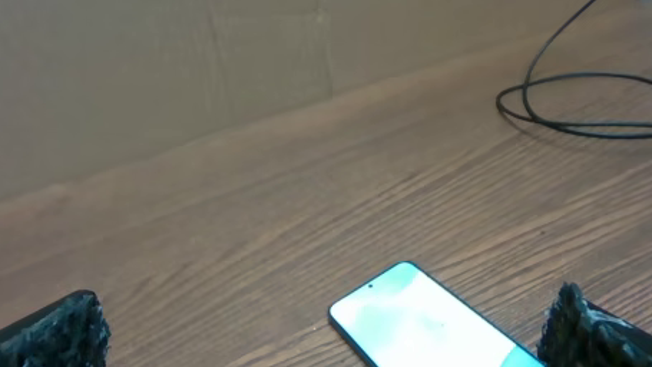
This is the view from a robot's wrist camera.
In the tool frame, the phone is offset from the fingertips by 0.068 meters to the right, 0.154 meters down and 0.114 meters forward.
